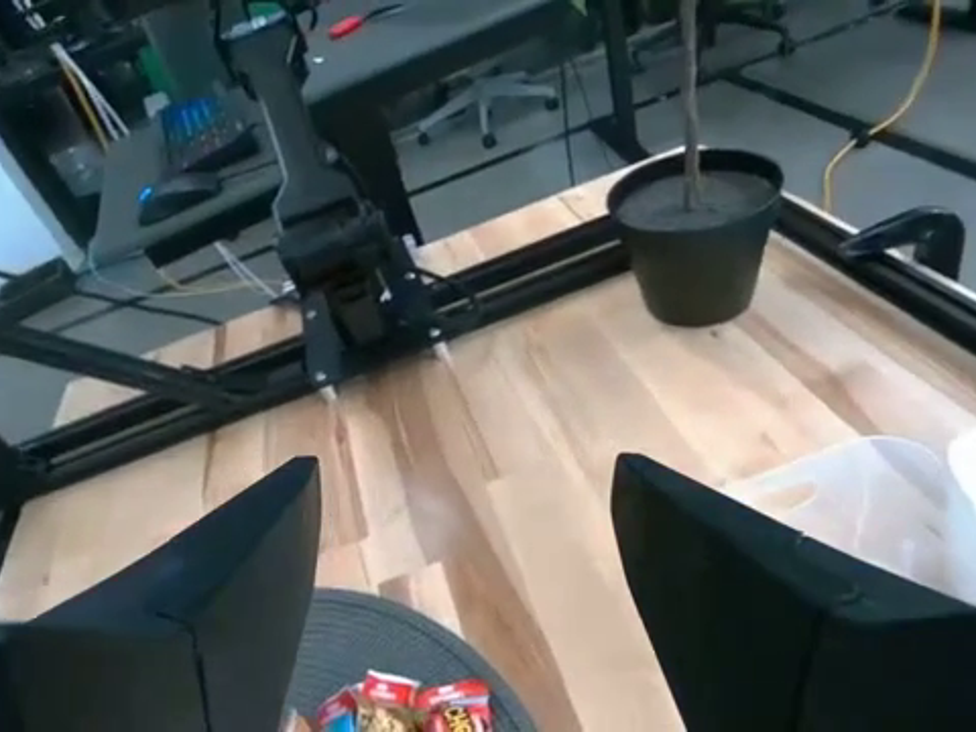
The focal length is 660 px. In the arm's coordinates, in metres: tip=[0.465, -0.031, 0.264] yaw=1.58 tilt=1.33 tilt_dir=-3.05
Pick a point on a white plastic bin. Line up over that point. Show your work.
White plastic bin: pixel (871, 497)
Where the gripper would land: below the picture
Gap right in the picture ≈ 0.166 m
Gap up in the picture ≈ 0.170 m
Picture right, in the arm's axes = (cos(yaw), sin(yaw)) = (cos(1.58), sin(1.58)) = (-0.009, 1.000)
Picture up, in the arm's axes = (-sin(yaw), cos(yaw)) = (-1.000, -0.009)
Move = gap right × picture right + gap up × picture up = 0.166 × (-0.009, 1.000) + 0.170 × (-1.000, -0.009) = (-0.171, 0.164) m
Target = tip + move = (0.465, -0.031) + (-0.171, 0.164) = (0.294, 0.133) m
Length of the move = √((-0.171)² + 0.164²) = 0.237 m
Lined up before moving (within 0.02 m)? 0.237 ≥ 0.02, so no
